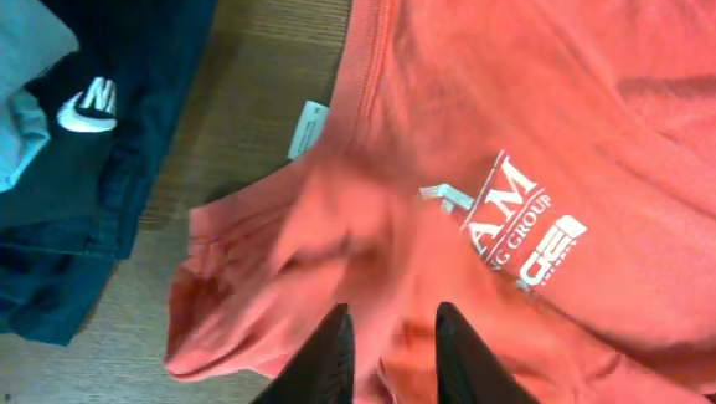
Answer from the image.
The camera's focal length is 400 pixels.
On the wrist cam picture, the grey garment at pixel x=37, y=39 is away from where the fingers aim, vertically, by 2.2 inches up.
Ignoring sideways offset, the logo at pixel x=94, y=122 is ahead of the fingertips along the approach axis by 3.6 inches.
The grey garment at pixel x=37, y=39 is positioned to the gripper's left.
Looking down the gripper's axis, the fingertips are behind the grey garment at pixel x=37, y=39 by 2.9 inches.
